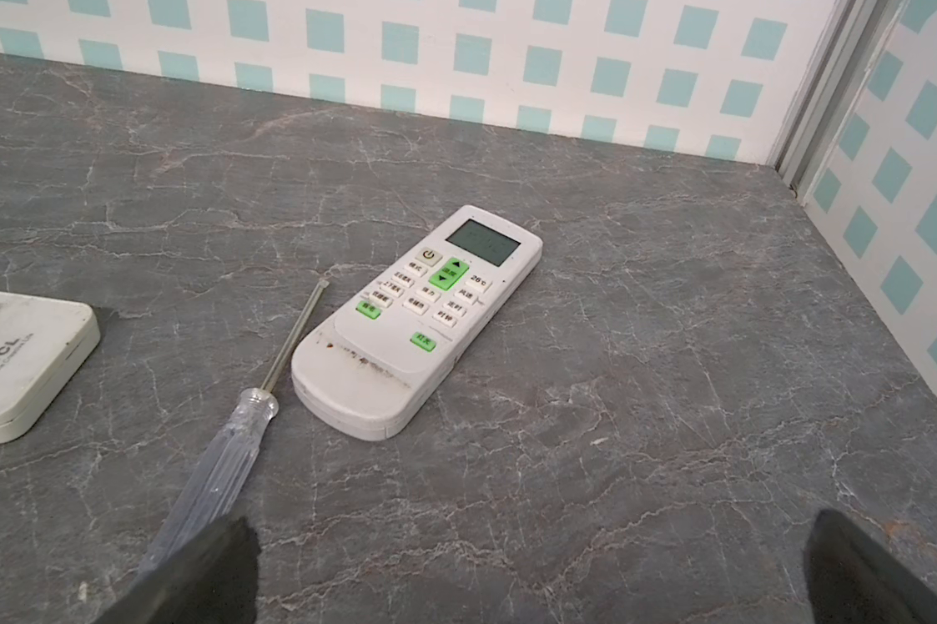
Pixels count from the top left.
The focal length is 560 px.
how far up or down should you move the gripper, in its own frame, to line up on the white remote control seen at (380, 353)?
The gripper should go 0.065 m down.

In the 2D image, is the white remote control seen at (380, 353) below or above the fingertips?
In the 2D image, the white remote control seen at (380, 353) is above the fingertips.

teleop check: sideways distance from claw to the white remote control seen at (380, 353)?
0.062 m to the left or so.

